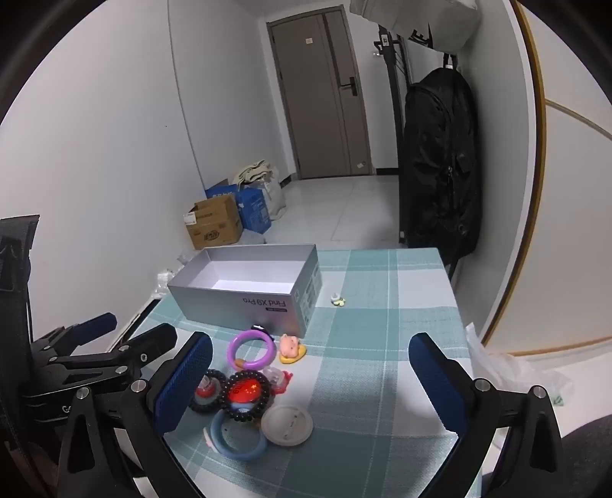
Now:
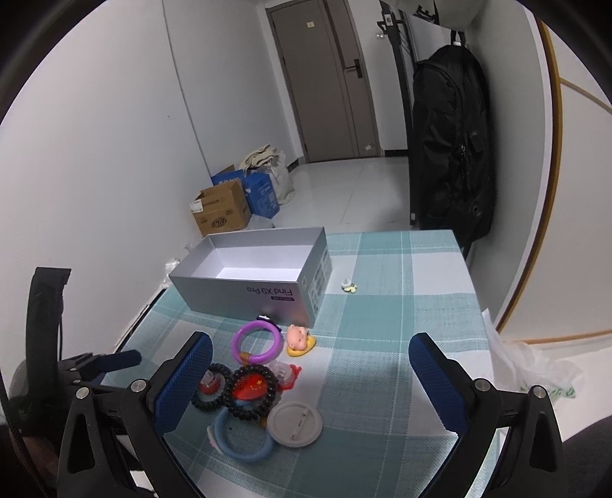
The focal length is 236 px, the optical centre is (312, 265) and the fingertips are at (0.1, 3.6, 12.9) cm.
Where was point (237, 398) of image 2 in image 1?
[233, 401]
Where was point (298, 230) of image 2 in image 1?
[292, 246]
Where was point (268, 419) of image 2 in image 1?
[262, 420]
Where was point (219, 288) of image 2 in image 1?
[216, 298]
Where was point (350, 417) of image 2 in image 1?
[339, 418]
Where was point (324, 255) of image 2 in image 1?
[315, 270]
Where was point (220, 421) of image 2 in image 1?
[216, 422]
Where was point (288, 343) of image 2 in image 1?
[281, 351]
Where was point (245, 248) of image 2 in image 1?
[241, 262]
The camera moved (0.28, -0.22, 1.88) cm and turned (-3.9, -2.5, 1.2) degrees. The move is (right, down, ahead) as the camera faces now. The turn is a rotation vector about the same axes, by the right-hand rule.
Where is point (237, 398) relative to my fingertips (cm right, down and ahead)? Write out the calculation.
Same point in image 1: (233, 401)
Lens distortion: too large to triangulate
Depth by eye ≈ 17.2 cm
Right of the camera ≈ -6.4 cm
Down from the camera ≈ 11.3 cm
Offset = (right, down, depth) - fingertips = (-6.4, 11.3, 17.2) - (0.1, 3.6, 12.9) = (-6.5, 7.7, 4.3) cm
Between the fingers? no
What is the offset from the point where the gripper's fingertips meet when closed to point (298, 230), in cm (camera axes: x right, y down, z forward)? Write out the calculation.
Same point in image 1: (292, 246)
Lens distortion: small
With the camera's turn undone = (292, 246) rotated by (3.9, 2.5, -1.2) degrees = (302, 230)
Shift in x = 302 - 298 = 4 px, too small to triangulate
Depth by eye ≈ 28.2 cm
Right of the camera = (x - centre x) × depth / focal length = (298 - 312) × 28.2 / 236 = -1.7 cm
Down from the camera = (y - centre y) × depth / focal length = (230 - 265) × 28.2 / 236 = -4.2 cm
Offset = (right, down, depth) - fingertips = (-1.7, -4.2, 28.2) - (0.1, 3.6, 12.9) = (-1.8, -7.8, 15.3) cm
Between the fingers? no
